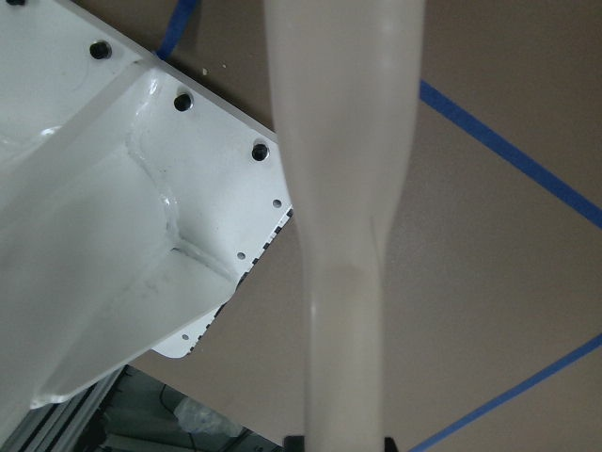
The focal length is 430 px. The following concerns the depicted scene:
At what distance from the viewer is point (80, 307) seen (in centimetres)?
25.2

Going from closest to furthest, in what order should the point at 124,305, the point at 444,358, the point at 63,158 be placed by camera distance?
the point at 63,158, the point at 124,305, the point at 444,358

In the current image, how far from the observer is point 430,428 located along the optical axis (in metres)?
0.438

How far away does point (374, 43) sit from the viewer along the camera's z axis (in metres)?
0.160

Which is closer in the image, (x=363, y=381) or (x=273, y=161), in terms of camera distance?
(x=363, y=381)

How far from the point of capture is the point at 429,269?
13.36 inches

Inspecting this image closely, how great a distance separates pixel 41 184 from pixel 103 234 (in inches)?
2.32

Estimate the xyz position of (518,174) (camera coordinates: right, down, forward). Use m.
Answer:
(0.144, -0.033, 0.288)

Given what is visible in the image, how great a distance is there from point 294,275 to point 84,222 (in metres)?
0.168

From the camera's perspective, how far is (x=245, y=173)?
0.309m

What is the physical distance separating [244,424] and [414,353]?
222 mm

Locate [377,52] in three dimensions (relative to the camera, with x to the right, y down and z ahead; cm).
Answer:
(2.8, -6.3, 16.0)

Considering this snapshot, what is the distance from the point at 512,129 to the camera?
27.4 centimetres

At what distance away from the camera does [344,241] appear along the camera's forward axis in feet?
0.443

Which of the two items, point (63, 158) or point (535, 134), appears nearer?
point (63, 158)

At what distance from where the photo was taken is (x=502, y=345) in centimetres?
36.5

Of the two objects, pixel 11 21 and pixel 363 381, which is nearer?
pixel 363 381

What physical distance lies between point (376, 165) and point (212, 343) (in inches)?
12.69

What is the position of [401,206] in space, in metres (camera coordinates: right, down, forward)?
(0.072, -0.013, 0.315)

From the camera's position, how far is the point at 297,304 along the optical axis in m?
0.382

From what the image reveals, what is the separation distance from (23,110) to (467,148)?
0.314 m

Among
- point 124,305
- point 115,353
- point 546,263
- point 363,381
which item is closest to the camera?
point 363,381

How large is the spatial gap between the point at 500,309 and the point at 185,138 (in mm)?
275
